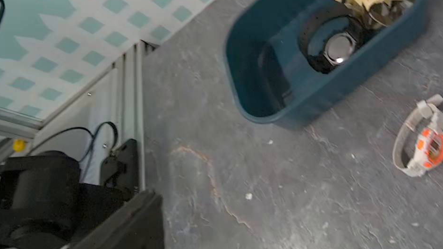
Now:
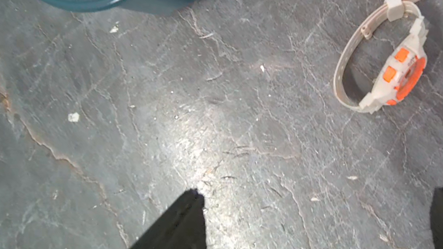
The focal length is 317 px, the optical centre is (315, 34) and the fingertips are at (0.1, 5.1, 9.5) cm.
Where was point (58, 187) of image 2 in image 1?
[239, 241]
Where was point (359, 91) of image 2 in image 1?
[408, 160]
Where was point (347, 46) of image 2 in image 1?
[399, 135]
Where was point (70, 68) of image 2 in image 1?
[247, 166]
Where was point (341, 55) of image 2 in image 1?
[396, 140]
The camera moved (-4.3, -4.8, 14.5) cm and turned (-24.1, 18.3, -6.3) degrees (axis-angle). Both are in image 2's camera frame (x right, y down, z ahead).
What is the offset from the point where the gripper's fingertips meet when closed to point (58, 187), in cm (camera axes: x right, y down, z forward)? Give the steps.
In image 1: (239, 241)
Lens distortion: small, but non-square pixels can throw off triangulation
Depth ≈ 20.5 cm
Right of the camera ≈ -16.7 cm
Down from the camera ≈ 9.3 cm
Offset = (right, down, depth) − fingertips = (-16.7, 9.3, 20.5) − (0.1, 5.1, 9.5) = (-16.8, 4.2, 11.0) cm
Would closing now pinch that exact spot? no
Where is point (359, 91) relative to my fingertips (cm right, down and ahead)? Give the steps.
In image 1: (408, 160)
Lens distortion: small, but non-square pixels can throw off triangulation
Depth ≈ 18.7 cm
Right of the camera ≈ 2.6 cm
Down from the camera ≈ 3.2 cm
Offset = (right, down, depth) − fingertips = (2.6, 3.2, 18.7) − (0.1, 5.1, 9.5) = (2.5, -1.9, 9.2) cm
Would closing now pinch that exact spot? no
